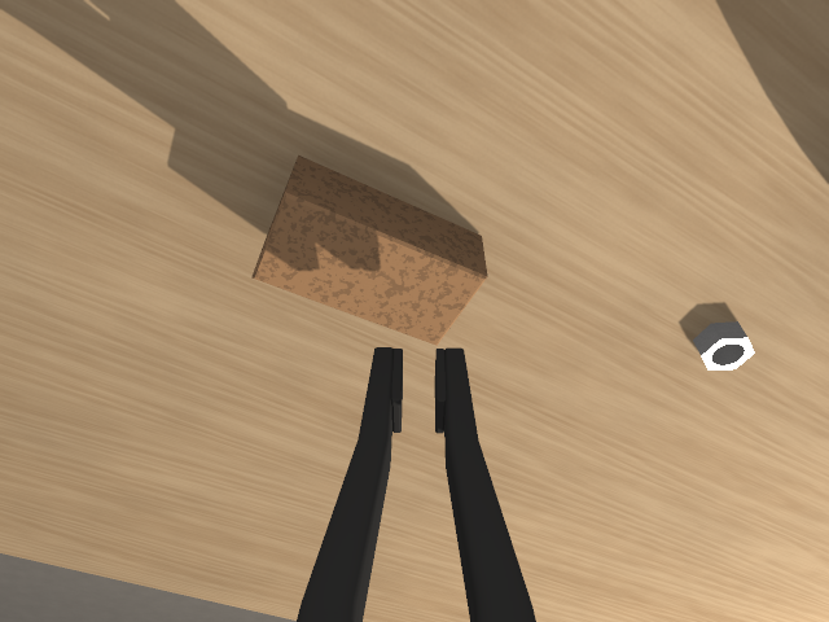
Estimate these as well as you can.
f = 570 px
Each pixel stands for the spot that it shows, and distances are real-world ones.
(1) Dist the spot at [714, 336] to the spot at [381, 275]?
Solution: About 122 millimeters
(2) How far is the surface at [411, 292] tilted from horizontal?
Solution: About 0 degrees
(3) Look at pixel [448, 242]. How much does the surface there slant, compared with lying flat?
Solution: About 90 degrees
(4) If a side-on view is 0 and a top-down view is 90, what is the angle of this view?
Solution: About 49 degrees
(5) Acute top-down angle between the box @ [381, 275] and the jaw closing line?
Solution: About 26 degrees
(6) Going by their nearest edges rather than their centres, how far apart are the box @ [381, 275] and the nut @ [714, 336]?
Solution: About 92 millimeters
